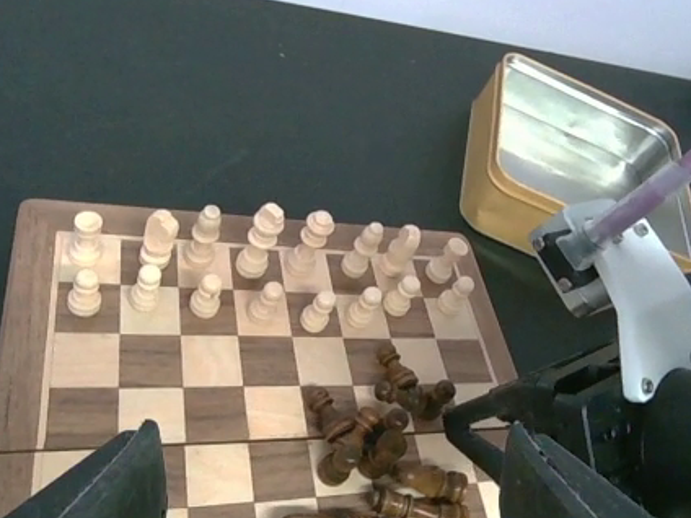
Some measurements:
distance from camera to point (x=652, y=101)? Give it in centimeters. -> 78.2 cm
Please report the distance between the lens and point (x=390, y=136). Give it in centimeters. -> 53.8 cm
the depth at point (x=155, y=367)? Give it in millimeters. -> 317 mm
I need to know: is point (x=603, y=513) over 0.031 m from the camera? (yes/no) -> yes
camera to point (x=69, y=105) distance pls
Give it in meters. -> 0.431 m
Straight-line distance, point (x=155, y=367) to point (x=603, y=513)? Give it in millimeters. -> 279 mm
